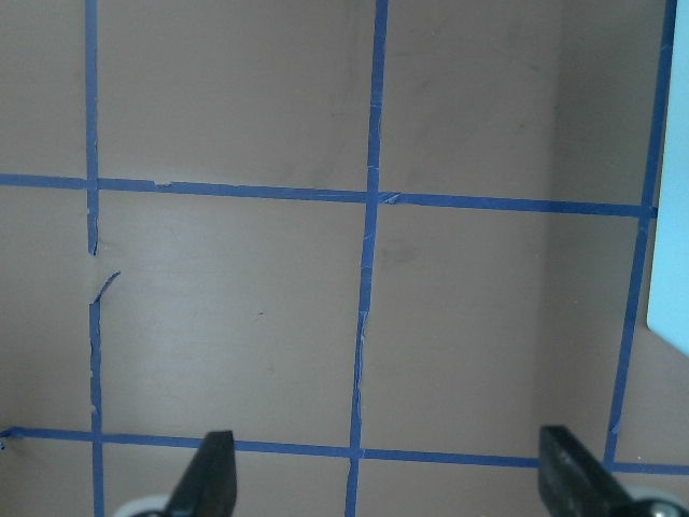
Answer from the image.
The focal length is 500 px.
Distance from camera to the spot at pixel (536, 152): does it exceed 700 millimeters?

no

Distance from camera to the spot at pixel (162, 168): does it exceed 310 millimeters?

yes

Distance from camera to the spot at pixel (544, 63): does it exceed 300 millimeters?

yes

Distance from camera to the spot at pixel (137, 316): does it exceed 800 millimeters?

no

